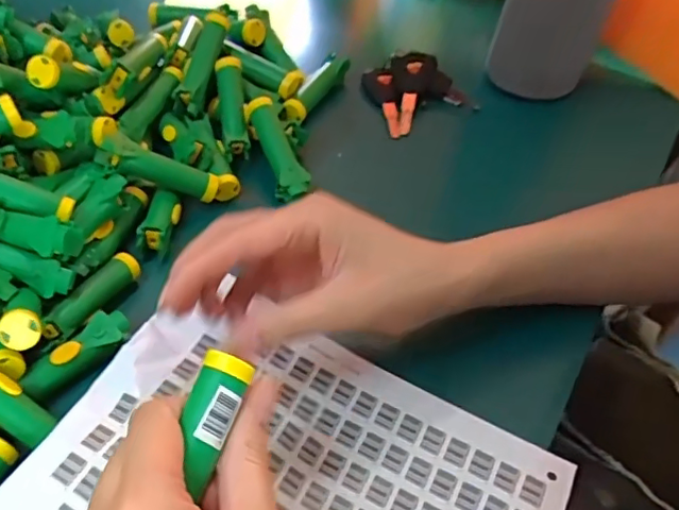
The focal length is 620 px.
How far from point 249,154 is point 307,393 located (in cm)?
19.1

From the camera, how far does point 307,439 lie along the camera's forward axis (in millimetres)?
323

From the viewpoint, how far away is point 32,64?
14.85 inches

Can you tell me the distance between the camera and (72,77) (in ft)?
1.337

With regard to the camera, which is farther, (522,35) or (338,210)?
(522,35)

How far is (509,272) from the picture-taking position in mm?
334

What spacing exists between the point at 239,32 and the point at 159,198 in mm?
172

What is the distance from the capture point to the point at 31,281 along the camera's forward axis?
32.2cm

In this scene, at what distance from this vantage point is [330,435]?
32.9 centimetres

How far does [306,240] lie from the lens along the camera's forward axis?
0.292 meters

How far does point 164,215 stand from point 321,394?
15.8 centimetres

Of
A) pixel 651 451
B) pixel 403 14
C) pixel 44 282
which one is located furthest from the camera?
pixel 651 451

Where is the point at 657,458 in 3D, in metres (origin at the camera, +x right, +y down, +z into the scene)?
(0.411, 0.273, 0.894)

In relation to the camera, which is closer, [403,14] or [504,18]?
[504,18]

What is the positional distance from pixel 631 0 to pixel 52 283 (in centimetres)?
53.1

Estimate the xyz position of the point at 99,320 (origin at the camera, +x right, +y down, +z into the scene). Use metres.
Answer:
(-0.134, 0.036, 0.328)

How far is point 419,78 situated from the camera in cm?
52.0

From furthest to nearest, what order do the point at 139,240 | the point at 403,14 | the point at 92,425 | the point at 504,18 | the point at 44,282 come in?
the point at 403,14
the point at 504,18
the point at 139,240
the point at 44,282
the point at 92,425

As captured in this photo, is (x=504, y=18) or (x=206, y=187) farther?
(x=504, y=18)

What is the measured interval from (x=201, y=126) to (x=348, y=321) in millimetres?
234

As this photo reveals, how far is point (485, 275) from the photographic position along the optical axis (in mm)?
321

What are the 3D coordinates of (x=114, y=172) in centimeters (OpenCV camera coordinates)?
(-14.3, -5.2, 38.0)

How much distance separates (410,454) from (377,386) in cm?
4.1
